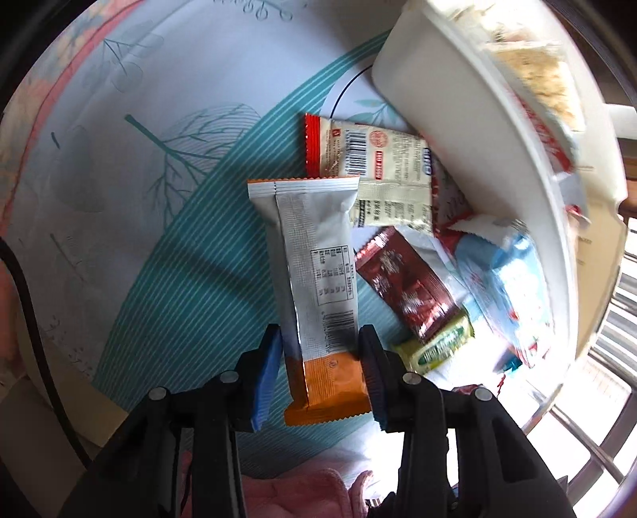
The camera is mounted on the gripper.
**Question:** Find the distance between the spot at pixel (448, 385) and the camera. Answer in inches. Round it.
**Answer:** approximately 7 inches

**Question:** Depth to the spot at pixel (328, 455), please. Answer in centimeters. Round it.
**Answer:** approximately 18 centimeters

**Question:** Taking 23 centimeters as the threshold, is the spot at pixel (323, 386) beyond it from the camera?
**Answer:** nope

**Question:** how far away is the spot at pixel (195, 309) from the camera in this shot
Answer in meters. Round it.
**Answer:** approximately 0.13 meters

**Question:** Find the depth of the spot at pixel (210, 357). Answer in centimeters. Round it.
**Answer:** approximately 14 centimeters

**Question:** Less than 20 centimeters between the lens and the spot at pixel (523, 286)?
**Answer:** yep

